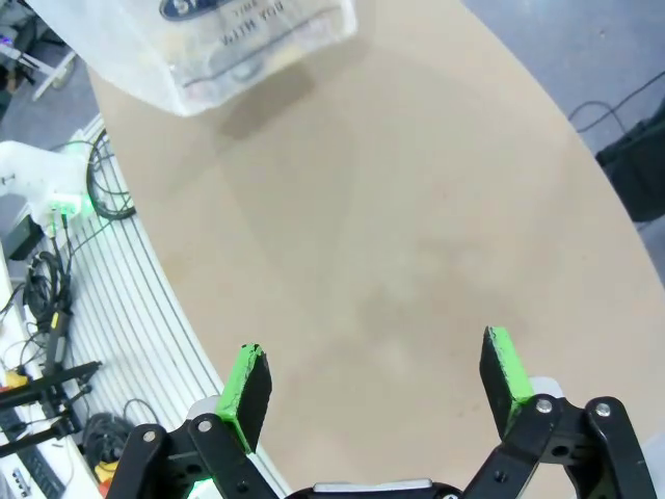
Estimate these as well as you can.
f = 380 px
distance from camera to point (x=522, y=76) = 0.44m
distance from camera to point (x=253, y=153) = 0.51m
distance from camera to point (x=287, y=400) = 0.49m
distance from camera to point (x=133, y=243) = 0.71m
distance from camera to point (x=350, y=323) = 0.48m
